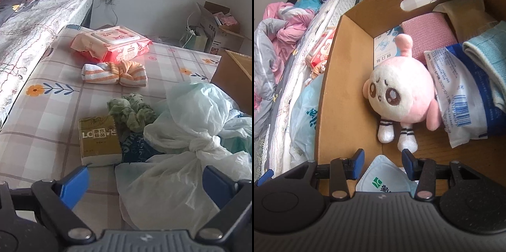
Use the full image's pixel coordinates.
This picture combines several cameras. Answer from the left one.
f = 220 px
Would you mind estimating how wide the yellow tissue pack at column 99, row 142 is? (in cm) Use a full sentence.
From the image, the width of the yellow tissue pack at column 99, row 142 is estimated at 5.4 cm.
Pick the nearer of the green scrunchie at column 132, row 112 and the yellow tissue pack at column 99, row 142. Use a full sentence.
Of the green scrunchie at column 132, row 112 and the yellow tissue pack at column 99, row 142, the one in front from the camera's view is the yellow tissue pack.
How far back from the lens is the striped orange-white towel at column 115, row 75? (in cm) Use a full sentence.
The camera is separated from the striped orange-white towel at column 115, row 75 by 43.4 cm.
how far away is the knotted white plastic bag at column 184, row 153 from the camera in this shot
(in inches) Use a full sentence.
Seen from the camera, the knotted white plastic bag at column 184, row 153 lies at a depth of 9.5 in.
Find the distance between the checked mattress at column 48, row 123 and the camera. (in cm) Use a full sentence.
The depth of the checked mattress at column 48, row 123 is 33.0 cm.
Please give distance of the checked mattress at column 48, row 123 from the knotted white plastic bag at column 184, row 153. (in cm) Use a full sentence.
Going straight from the checked mattress at column 48, row 123 to the knotted white plastic bag at column 184, row 153 covers 21.9 cm.
